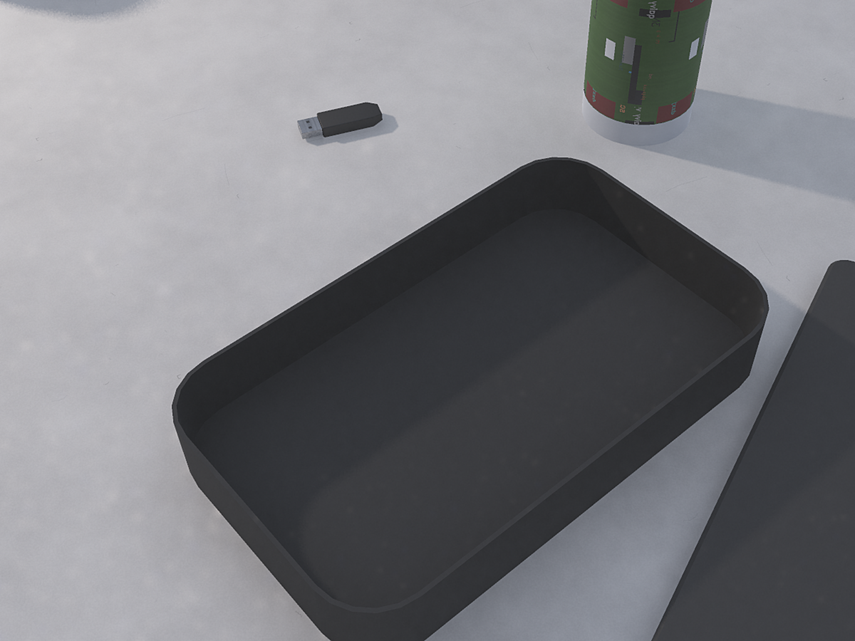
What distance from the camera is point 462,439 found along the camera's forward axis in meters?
0.508

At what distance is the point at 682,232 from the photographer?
54.4cm

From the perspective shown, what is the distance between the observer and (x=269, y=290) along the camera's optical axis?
0.575m

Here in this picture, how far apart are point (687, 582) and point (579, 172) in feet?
0.730

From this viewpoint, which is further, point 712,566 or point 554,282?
point 554,282

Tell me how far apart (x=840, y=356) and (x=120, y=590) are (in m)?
0.333

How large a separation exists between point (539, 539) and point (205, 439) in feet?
0.512

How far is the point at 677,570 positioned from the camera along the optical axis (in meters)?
0.466

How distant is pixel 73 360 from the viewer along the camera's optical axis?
54.8 cm

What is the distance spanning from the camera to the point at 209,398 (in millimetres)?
512

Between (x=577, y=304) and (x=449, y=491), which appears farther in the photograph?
(x=577, y=304)

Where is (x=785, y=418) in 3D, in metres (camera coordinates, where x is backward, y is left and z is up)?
(-0.499, -0.157, -0.043)

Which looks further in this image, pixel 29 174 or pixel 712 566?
pixel 29 174

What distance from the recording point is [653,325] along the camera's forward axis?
54.8 cm

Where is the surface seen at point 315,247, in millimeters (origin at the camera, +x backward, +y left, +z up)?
(-593, 58, 38)

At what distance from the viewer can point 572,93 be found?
2.200 ft

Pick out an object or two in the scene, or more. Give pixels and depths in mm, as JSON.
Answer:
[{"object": "tray", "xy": [465, 395], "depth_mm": 524}]

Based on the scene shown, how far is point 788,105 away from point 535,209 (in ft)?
0.573
